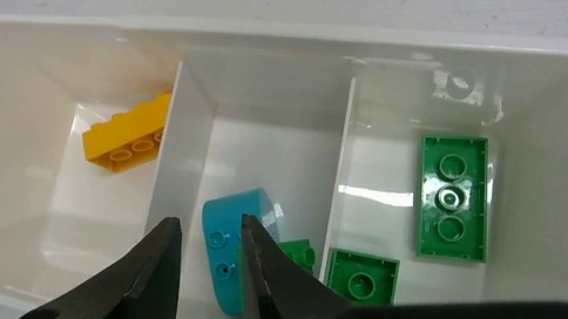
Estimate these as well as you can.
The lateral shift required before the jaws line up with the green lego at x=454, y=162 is 12.4 centimeters to the right.
